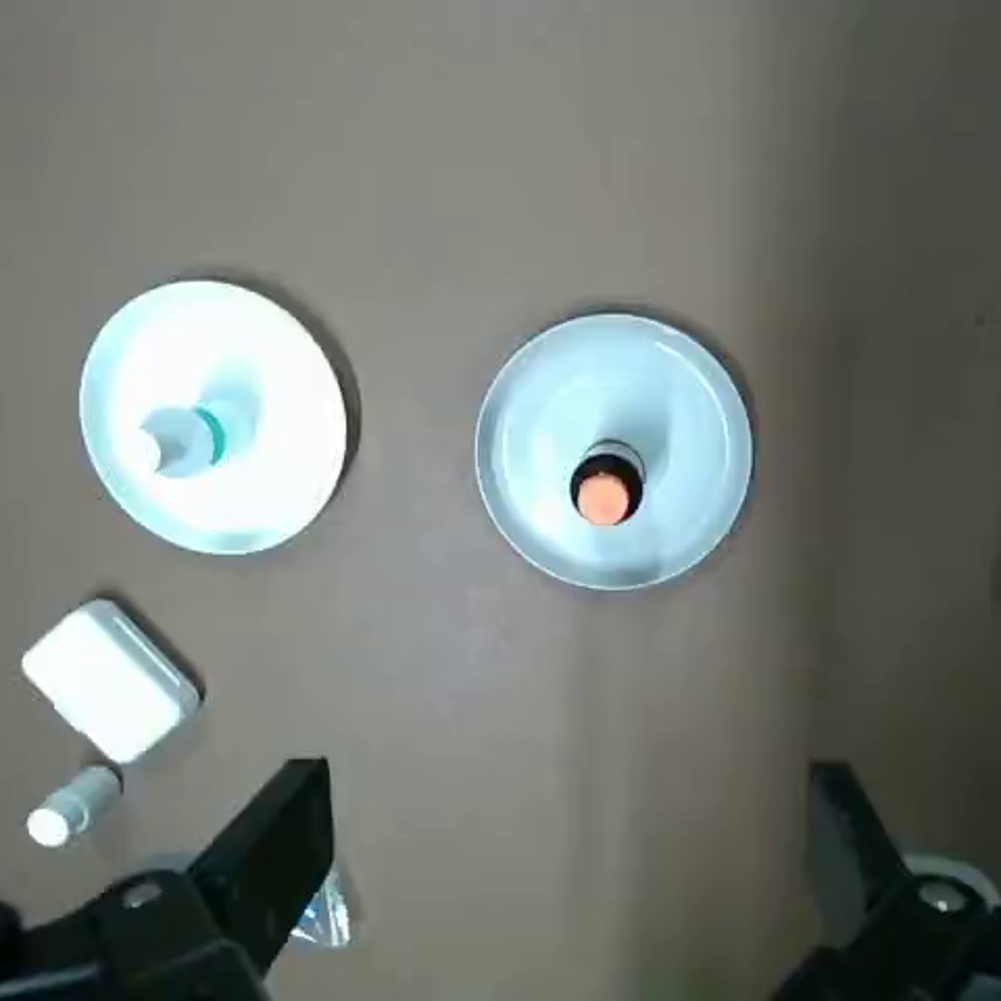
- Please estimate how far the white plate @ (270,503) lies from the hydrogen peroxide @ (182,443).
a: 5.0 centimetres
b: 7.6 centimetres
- b: 7.6 centimetres
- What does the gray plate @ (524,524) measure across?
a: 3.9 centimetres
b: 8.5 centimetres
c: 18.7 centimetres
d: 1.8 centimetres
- c: 18.7 centimetres
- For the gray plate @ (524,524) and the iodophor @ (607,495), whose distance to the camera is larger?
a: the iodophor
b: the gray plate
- b: the gray plate
